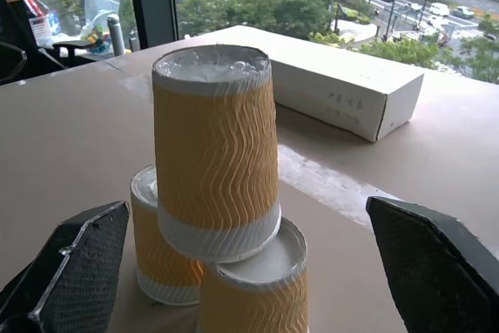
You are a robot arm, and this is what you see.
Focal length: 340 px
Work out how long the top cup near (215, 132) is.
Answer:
102mm
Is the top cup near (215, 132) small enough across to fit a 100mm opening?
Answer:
yes
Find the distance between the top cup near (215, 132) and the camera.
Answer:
137mm
